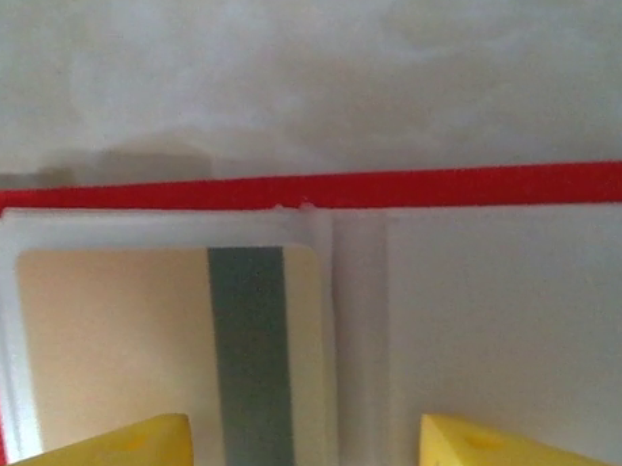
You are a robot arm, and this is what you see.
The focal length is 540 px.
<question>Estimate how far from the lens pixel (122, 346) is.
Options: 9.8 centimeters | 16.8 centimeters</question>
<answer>9.8 centimeters</answer>
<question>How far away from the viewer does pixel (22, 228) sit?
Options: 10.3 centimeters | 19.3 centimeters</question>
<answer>10.3 centimeters</answer>
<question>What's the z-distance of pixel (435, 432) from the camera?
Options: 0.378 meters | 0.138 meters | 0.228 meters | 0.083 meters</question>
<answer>0.083 meters</answer>
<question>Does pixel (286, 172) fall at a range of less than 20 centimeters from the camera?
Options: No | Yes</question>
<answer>Yes</answer>
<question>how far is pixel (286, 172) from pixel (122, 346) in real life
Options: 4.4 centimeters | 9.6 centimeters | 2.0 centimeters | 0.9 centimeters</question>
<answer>4.4 centimeters</answer>
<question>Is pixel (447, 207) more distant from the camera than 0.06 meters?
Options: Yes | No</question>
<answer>Yes</answer>
